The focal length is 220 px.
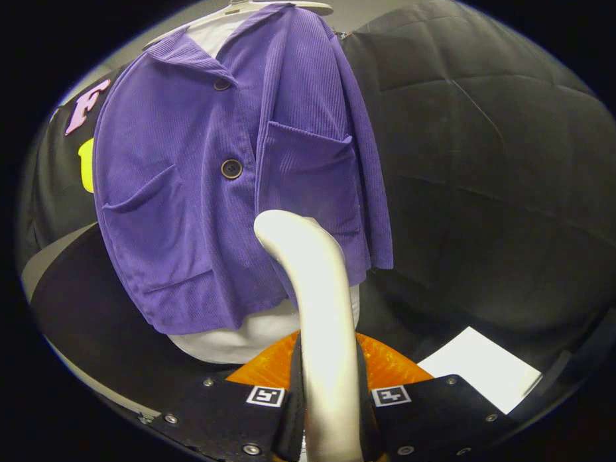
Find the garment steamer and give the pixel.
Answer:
[316,306]

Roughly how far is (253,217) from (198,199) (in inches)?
2.31

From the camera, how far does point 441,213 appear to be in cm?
53.2

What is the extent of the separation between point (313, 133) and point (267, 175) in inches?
2.52

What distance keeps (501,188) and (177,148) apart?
1.974ft

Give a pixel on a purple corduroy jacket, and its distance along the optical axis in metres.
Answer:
(217,167), 0.175 metres

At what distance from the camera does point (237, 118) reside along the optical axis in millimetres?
167

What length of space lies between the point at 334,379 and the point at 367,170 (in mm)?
202

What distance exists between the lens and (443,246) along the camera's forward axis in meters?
0.545

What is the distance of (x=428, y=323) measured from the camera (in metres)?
0.596

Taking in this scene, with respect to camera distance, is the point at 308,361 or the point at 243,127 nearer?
the point at 308,361

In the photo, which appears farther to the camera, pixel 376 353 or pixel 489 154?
pixel 489 154

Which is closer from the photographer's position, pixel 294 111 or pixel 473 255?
pixel 294 111

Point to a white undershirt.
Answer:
(243,336)

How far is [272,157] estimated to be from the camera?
173mm

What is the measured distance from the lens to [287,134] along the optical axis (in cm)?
16.8

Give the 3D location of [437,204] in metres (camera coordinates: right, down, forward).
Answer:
(0.368, -0.093, 0.542)

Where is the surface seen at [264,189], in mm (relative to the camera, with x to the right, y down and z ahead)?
(-37, -40, 177)

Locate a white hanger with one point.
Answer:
(250,7)

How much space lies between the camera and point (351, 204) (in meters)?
0.216

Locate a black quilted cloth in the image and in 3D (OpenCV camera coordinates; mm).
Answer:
(495, 160), at (430, -201, 339)

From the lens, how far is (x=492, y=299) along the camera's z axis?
395mm
